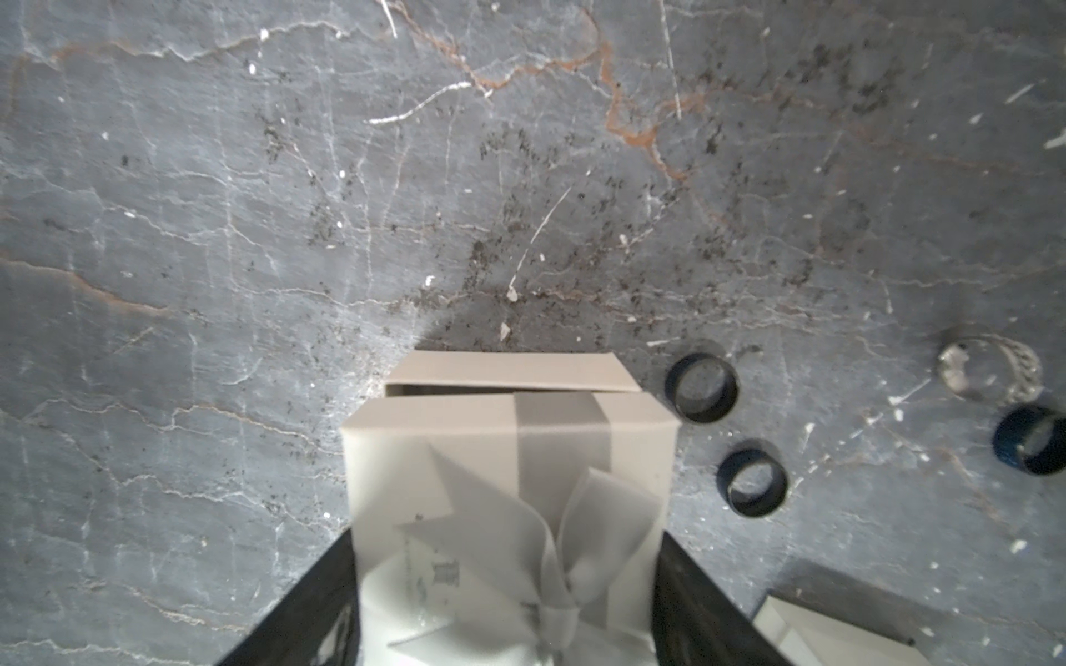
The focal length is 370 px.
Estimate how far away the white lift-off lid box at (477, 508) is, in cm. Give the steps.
Actual size ~ 6.7 cm
Opposite edges: (350, 508), (665, 508)
Size in the image = 665 - 350 = 315 px
Distance from the camera = focal length * actual size / size in the image = 370 * 6.7 / 315 = 7.9 cm
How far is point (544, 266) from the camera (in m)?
0.124
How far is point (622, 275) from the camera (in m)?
0.125
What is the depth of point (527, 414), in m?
0.081
